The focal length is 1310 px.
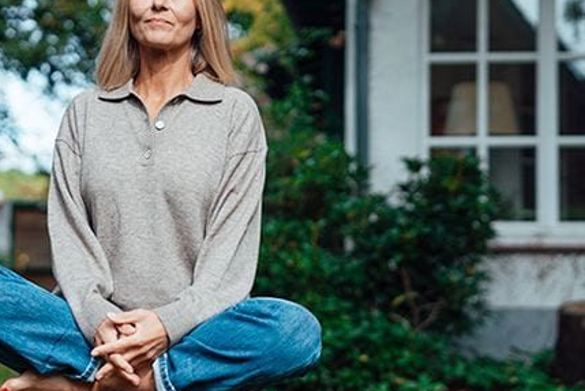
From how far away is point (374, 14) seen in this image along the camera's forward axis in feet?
30.9

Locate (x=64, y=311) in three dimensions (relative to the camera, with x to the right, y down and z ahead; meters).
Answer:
(-0.55, 0.28, 3.15)

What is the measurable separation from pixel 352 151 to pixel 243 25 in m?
16.4

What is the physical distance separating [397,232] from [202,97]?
4993 mm

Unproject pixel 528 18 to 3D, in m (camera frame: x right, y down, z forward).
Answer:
(1.71, -1.28, 9.53)

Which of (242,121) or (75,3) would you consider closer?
(242,121)

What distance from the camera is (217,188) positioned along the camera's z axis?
3.36 metres

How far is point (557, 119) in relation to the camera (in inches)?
369

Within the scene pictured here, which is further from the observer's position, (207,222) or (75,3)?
(75,3)

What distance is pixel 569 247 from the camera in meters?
9.06

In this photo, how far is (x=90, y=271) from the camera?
3.26 meters

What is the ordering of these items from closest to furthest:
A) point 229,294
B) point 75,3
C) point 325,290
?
point 229,294
point 325,290
point 75,3

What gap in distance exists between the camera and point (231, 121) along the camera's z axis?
11.3ft

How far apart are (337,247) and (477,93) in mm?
1557

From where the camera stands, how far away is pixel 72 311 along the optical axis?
316cm

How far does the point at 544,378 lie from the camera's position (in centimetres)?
831

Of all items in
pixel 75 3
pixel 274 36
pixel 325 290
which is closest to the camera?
pixel 325 290

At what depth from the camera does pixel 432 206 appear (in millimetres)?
8480

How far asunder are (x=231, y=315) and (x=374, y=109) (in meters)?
6.33

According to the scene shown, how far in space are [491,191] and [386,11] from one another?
5.56 feet

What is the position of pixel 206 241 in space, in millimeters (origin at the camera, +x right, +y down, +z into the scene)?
(-215, 116, 3282)

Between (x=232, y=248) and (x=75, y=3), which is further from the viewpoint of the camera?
(x=75, y=3)

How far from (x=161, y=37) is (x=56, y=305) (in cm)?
79
